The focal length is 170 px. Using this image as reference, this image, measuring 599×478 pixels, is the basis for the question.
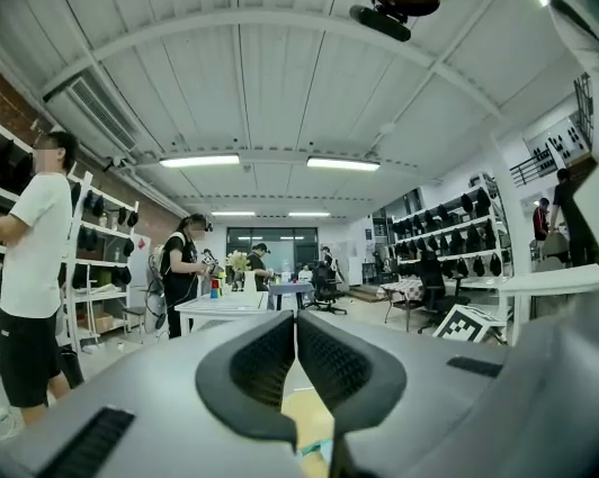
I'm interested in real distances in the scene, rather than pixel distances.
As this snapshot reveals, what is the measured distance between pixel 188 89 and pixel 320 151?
83.15 inches

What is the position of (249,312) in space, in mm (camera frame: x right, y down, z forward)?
(-300, 448, 971)

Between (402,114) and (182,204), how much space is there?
5159mm

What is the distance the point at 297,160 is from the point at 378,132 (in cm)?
134.5

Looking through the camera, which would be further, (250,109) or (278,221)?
(278,221)

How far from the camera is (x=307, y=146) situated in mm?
2531

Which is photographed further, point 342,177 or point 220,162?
point 342,177

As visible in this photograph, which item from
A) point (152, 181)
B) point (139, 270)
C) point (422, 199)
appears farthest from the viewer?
point (422, 199)

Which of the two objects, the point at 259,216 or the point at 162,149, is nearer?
the point at 162,149

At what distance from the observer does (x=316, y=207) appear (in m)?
4.855

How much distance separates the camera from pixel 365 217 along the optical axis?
504.8cm

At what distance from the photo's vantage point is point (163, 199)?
122.87 inches

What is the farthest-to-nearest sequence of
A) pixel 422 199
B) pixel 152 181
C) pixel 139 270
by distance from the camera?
pixel 422 199 > pixel 152 181 > pixel 139 270

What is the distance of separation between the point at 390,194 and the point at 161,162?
511.3cm

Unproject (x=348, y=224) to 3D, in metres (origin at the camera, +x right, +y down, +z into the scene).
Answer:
(1.512, -0.443, 5.131)

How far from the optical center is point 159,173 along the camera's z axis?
275.0 centimetres

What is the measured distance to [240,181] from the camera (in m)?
3.505

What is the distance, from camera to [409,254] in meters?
2.882

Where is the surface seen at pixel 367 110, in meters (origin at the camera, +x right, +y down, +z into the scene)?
(0.896, -1.645, 1.783)

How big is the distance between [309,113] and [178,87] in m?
1.589

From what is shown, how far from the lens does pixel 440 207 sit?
2157mm

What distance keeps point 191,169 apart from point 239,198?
1.613m

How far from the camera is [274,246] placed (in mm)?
4942
